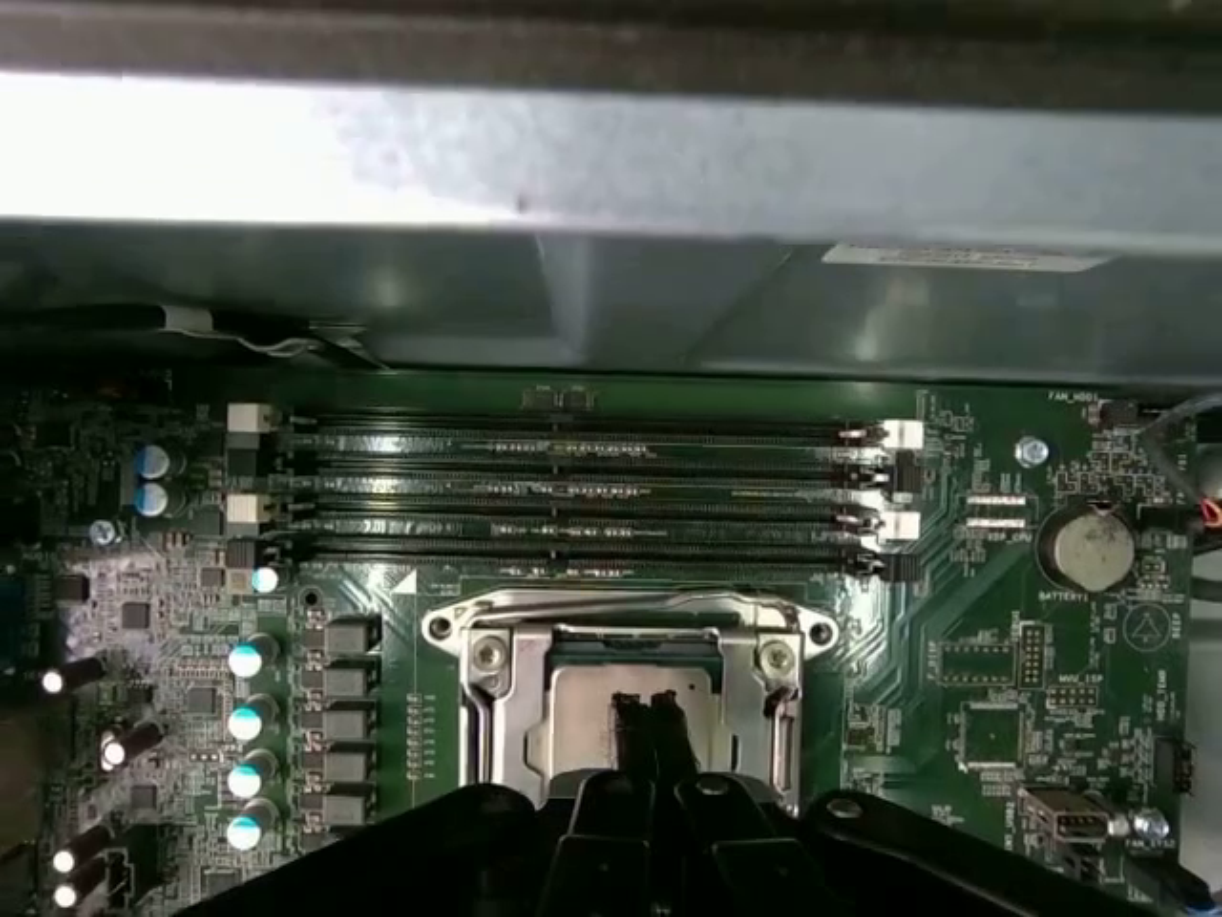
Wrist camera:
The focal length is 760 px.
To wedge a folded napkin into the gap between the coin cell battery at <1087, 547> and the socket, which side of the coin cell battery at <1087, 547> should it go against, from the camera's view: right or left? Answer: Left.
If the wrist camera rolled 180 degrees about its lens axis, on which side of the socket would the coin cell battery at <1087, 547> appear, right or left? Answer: Left.
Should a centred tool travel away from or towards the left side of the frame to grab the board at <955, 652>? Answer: Away from.
